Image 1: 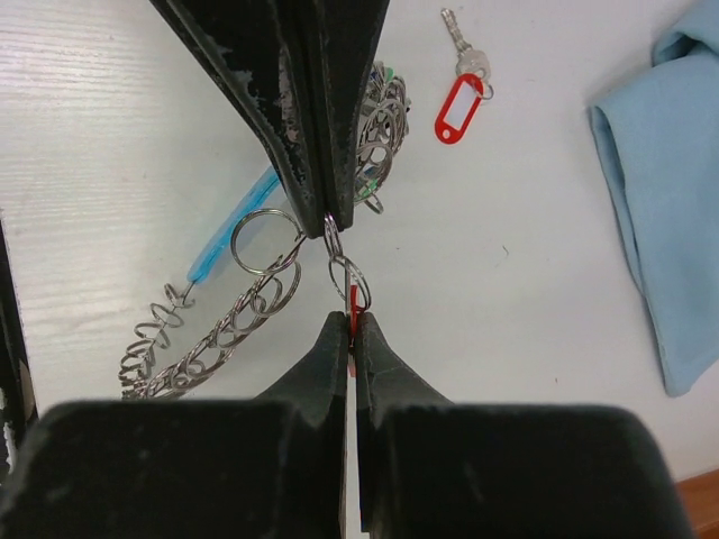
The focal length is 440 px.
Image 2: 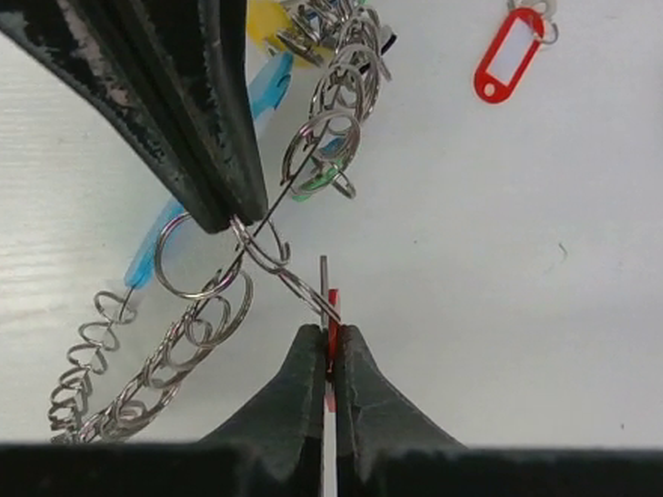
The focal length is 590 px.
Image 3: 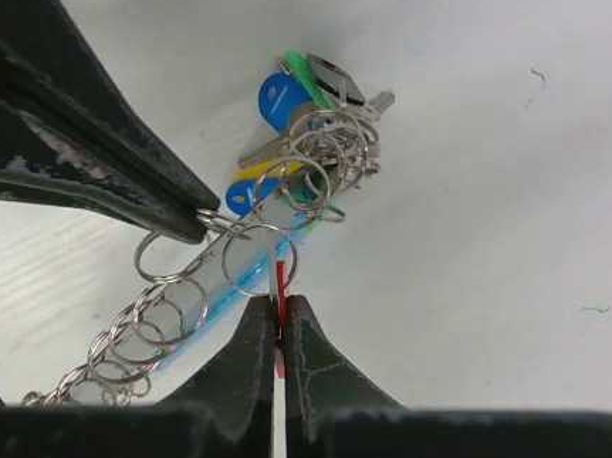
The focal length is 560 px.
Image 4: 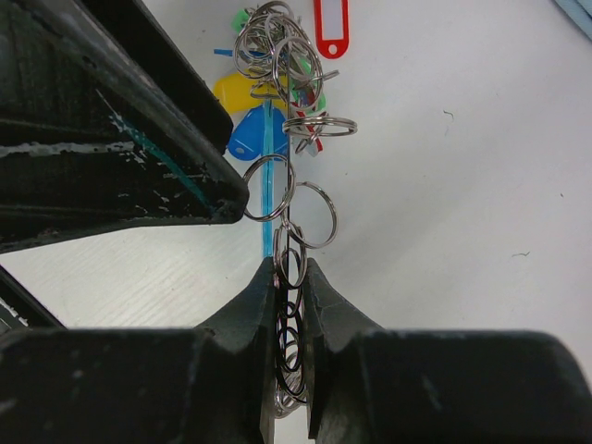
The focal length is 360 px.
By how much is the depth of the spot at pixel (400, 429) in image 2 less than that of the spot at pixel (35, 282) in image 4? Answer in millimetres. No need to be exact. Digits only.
151
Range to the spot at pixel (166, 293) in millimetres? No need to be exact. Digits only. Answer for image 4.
250
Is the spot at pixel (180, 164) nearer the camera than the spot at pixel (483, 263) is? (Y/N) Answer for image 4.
Y
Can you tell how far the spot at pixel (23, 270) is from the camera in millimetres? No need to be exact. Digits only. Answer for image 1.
224
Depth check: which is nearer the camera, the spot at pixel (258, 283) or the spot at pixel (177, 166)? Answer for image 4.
spot at pixel (177, 166)
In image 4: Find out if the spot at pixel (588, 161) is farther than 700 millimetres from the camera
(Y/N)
N
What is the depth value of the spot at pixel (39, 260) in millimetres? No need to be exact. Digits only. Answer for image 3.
253
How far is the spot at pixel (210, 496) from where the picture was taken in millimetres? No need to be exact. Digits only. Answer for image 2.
32
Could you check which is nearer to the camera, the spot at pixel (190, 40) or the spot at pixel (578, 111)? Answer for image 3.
spot at pixel (190, 40)
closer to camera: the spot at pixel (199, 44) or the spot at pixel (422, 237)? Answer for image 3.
spot at pixel (199, 44)
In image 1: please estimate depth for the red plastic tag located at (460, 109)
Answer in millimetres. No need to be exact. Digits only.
291
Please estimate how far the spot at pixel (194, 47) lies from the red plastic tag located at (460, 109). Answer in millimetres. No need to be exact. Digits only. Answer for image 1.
251
